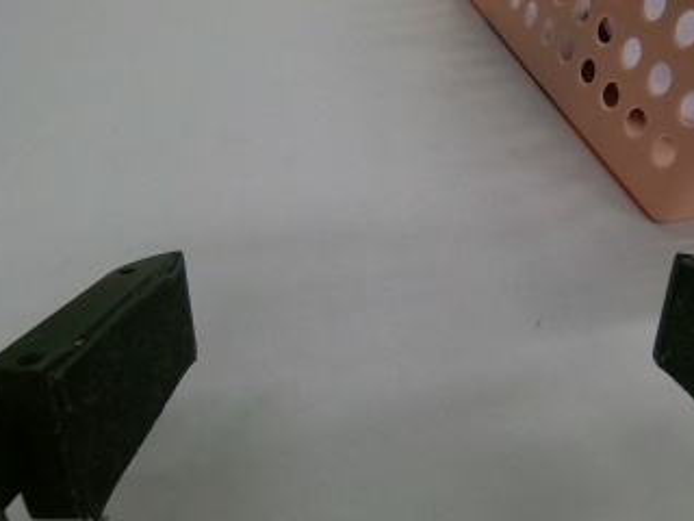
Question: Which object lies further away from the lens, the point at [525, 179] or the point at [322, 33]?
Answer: point at [322, 33]

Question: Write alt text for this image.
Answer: Two dark gripper fingers over a pale surface, with a perforated pinkish-orange basket in the top right corner.

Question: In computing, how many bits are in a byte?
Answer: Eight bits

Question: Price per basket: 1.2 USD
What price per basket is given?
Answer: The given price is 1.2 USD per basket.

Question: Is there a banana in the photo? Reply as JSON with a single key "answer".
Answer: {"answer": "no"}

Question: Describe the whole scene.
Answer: The view looks onto a plain, pale grey-white surface that is mostly empty. Dark gripper fingers come in from the left and right edges. Part of a pinkish-orange container with rows of round holes shows in the upper right corner.

